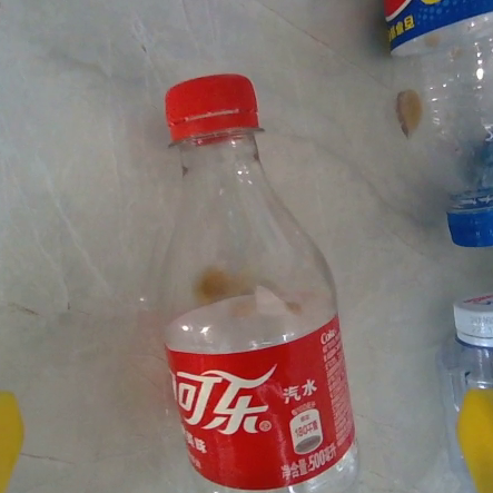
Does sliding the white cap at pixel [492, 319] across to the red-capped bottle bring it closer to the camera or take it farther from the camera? closer
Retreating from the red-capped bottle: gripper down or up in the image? up
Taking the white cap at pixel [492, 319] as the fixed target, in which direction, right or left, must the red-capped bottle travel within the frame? right
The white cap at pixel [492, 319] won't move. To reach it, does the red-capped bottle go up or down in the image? up
